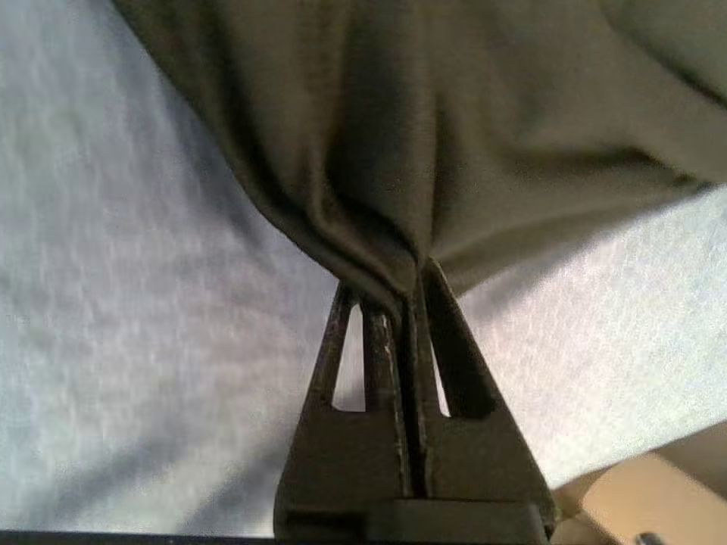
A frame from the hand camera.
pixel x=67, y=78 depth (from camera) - 87 millimeters
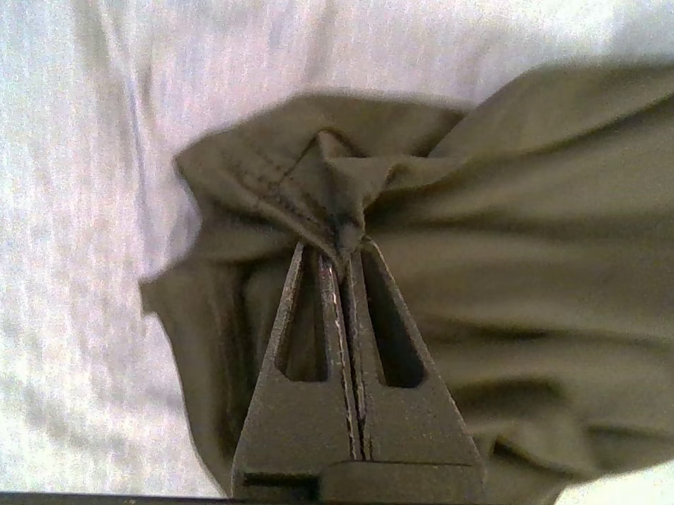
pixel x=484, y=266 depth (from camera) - 165 millimeters
